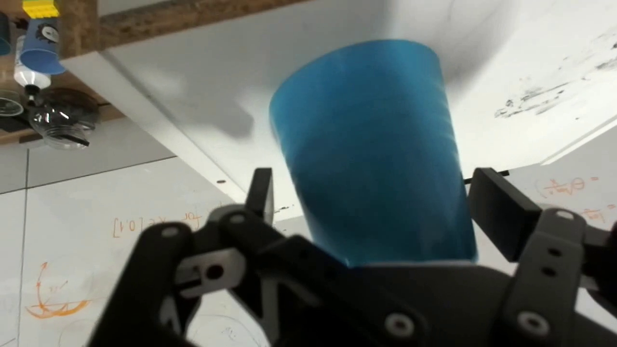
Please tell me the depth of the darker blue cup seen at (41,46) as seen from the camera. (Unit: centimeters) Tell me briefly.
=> The darker blue cup seen at (41,46) sits 93.1 cm from the camera.
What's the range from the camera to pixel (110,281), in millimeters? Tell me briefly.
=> The z-distance from the camera to pixel (110,281) is 1474 mm.
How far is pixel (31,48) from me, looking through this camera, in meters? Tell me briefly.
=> The distance from the camera to pixel (31,48) is 0.925 m.
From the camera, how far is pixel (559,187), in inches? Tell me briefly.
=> Along the camera's viewing axis, pixel (559,187) is 37.6 in out.
